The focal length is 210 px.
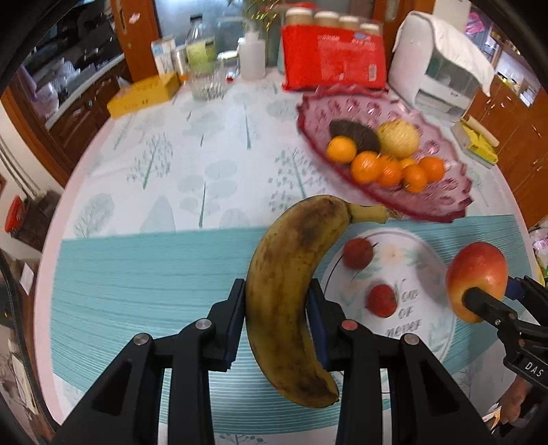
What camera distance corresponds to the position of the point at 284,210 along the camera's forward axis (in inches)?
9.69

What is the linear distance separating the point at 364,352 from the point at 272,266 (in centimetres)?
5.9

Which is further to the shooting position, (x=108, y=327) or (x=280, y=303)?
(x=108, y=327)

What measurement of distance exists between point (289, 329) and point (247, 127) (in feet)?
1.042

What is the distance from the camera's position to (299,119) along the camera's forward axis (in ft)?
0.730

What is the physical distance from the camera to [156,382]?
0.177 ft

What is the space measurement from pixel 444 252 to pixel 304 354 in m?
0.263

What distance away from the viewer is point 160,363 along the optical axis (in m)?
0.062

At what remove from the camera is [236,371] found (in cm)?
16.8

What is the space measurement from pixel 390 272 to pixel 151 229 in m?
0.292

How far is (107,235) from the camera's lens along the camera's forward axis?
22.8cm

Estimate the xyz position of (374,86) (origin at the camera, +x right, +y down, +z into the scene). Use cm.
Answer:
(25.3, -36.1, 38.6)

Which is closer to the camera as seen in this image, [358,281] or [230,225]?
[358,281]

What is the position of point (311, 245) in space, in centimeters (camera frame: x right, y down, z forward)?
(2.0, 0.7, 10.6)

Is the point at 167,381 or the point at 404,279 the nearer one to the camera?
the point at 167,381

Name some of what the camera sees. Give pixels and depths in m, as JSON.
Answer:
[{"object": "teal striped mat", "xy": [147, 284], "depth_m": 0.202}, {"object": "brown-spotted yellow banana", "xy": [291, 298], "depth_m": 0.096}]

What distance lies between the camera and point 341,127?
0.771 feet

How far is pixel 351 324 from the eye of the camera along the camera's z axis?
2.98 inches
